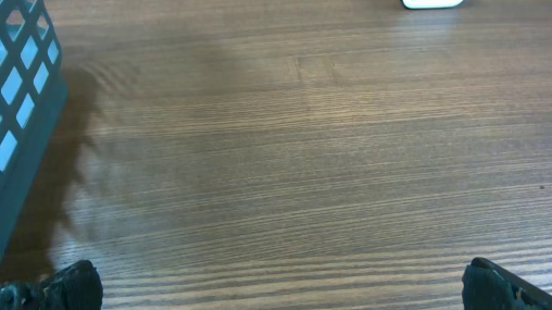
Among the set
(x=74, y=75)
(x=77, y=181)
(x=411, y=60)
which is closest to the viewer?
(x=77, y=181)

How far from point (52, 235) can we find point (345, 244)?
20.3 centimetres

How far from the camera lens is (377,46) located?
392 mm

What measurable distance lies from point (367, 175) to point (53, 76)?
0.271 m

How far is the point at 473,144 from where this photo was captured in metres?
0.305

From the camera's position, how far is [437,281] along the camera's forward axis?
22.9cm

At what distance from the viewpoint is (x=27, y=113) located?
0.252 metres

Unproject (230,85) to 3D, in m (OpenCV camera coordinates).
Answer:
(-0.044, -0.068, 0.347)

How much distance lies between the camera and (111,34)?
39.7 cm

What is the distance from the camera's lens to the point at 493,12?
0.445 metres

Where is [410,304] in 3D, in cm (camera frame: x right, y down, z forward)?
(8.5, 9.4, 22.0)

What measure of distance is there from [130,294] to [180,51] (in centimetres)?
25.3

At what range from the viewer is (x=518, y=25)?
1.402 ft

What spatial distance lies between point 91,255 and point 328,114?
0.718ft

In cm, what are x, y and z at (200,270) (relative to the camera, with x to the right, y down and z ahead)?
(-4.9, 7.6, 23.2)

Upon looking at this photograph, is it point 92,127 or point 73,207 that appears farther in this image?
point 92,127

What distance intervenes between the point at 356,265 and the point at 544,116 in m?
0.248

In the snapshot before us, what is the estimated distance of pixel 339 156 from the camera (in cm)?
29.4

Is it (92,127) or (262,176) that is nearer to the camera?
(262,176)

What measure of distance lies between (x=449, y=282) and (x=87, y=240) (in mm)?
246

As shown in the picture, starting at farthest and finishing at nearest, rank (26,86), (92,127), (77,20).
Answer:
(77,20) > (92,127) > (26,86)

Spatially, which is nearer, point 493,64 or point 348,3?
point 493,64

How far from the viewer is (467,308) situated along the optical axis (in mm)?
90
